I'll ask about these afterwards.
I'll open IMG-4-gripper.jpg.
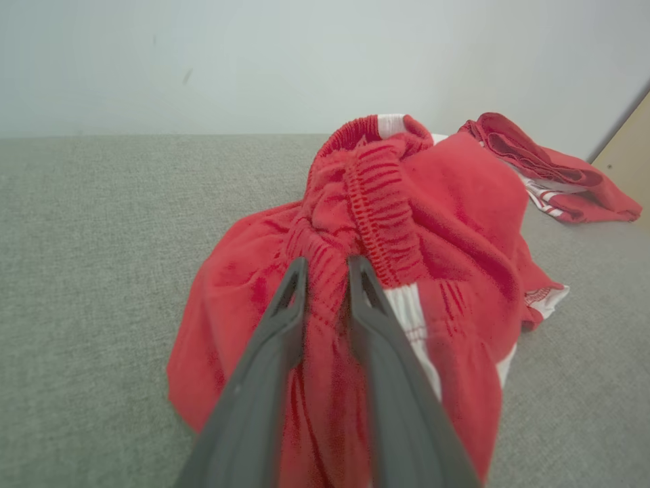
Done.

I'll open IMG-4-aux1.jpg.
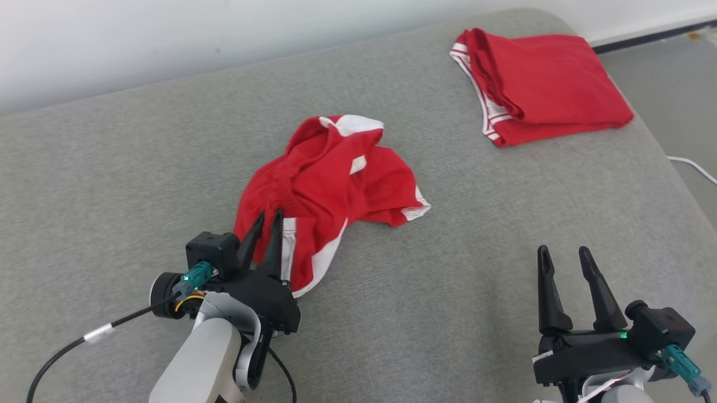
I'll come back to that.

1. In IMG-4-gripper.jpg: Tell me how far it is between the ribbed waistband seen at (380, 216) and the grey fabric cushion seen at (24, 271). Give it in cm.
14.7 cm.
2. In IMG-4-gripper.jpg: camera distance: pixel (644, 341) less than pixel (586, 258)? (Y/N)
Y.
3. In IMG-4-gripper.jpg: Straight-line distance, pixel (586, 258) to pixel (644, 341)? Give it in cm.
9.4 cm.
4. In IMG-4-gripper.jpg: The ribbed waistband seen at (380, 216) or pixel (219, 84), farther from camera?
Pixel (219, 84).
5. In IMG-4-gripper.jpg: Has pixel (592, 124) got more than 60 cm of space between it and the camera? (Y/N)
Y.
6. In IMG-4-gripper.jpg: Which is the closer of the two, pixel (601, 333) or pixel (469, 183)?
Pixel (469, 183).
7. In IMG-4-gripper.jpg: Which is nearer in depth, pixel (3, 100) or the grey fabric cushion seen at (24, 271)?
The grey fabric cushion seen at (24, 271).
